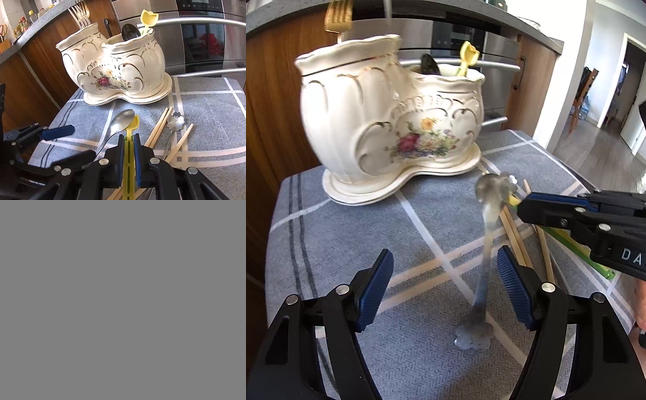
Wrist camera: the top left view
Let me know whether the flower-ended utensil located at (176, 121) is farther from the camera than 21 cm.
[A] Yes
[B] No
B
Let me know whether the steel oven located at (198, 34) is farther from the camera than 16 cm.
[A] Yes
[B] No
A
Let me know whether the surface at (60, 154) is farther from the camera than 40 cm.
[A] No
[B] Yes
A
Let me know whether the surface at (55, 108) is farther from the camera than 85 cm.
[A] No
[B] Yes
A
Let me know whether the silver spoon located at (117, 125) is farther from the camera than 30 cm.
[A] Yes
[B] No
B
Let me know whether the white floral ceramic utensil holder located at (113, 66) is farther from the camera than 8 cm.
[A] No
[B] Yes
B
